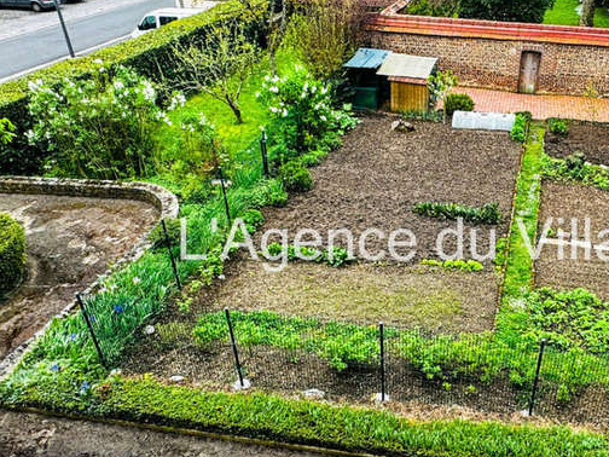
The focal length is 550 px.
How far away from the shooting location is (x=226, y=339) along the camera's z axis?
10.7 m

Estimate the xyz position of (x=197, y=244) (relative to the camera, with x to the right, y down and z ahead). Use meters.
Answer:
(-2.23, 0.39, 13.54)

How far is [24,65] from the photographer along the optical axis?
28298 millimetres

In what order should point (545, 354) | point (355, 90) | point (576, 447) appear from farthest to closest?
point (355, 90), point (545, 354), point (576, 447)

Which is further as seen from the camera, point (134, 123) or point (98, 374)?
point (134, 123)

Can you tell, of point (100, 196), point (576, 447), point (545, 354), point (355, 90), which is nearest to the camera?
point (576, 447)

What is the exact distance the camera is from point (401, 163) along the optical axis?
701 inches

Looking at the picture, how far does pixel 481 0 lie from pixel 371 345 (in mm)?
22825

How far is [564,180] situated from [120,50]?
667 inches

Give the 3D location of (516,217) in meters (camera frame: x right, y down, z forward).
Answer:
(5.68, -0.31, 13.88)

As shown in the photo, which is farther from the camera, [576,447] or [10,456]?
[10,456]

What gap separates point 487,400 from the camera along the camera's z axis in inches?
338

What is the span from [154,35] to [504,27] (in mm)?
14477

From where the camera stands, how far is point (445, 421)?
8.28m

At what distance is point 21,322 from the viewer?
1208 centimetres

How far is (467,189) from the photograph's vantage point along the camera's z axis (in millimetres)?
15623

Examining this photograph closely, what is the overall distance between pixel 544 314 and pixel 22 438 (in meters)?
9.02

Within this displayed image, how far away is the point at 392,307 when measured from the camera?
11158 mm

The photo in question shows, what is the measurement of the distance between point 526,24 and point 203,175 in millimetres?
14402

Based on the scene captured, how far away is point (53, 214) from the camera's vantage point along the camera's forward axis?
52.1ft

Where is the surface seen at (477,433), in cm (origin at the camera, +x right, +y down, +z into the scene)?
(260, 306, 782)

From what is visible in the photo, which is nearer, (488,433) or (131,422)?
(488,433)

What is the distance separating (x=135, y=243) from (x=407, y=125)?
10.8m
